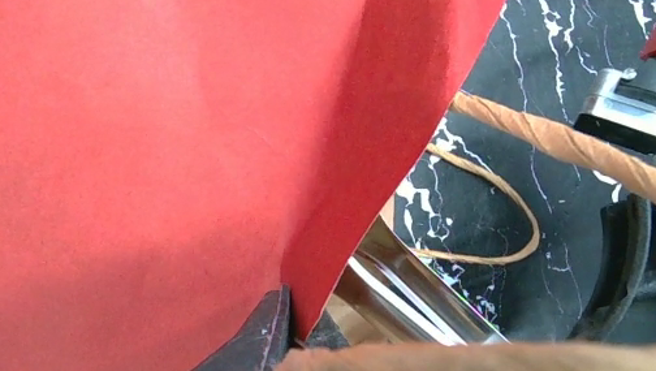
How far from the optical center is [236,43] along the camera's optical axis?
0.207 metres

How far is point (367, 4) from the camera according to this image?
0.204 meters

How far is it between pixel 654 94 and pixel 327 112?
0.146 metres

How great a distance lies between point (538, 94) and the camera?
0.371m

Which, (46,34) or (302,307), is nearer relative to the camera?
(302,307)

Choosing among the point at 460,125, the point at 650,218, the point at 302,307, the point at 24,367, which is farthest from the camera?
the point at 460,125

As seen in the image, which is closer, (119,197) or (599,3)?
(119,197)

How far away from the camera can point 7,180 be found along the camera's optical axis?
19.5 centimetres

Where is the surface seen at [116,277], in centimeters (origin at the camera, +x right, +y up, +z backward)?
(-7.6, -3.3, -19.6)

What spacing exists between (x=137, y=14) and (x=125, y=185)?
2.42 inches

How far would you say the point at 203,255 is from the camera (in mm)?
198

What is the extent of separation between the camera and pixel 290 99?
0.674 ft

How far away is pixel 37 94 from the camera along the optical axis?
7.81 inches

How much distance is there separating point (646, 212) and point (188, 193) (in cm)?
17.6

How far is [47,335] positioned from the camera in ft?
0.632

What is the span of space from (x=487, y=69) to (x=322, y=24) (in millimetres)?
189

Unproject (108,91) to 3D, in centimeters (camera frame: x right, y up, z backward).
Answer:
(-7.9, 3.3, -20.1)

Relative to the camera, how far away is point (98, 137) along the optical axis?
0.200m

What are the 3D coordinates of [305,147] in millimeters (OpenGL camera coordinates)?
(-8, 13, -202)

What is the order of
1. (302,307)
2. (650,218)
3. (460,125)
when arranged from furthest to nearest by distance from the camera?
(460,125)
(650,218)
(302,307)

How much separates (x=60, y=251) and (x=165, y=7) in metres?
0.095

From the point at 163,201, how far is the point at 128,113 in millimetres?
34

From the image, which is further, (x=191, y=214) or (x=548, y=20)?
(x=548, y=20)
